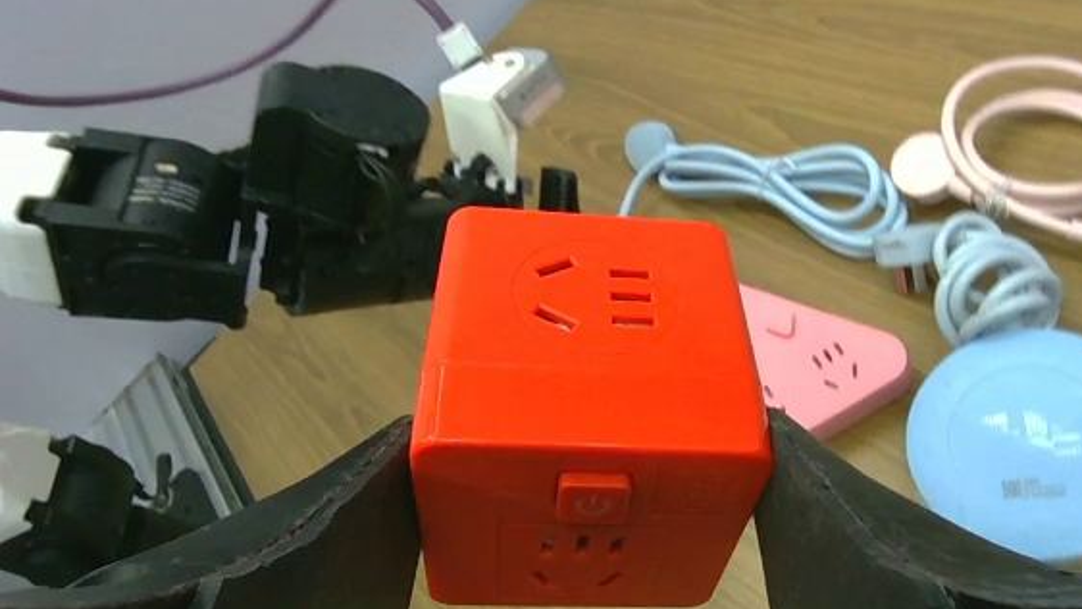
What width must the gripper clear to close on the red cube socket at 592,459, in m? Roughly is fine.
0.06 meters
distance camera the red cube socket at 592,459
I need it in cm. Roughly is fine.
12 centimeters
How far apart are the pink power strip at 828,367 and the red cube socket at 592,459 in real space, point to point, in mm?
285 millimeters
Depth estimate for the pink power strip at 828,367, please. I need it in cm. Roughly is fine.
38 centimeters
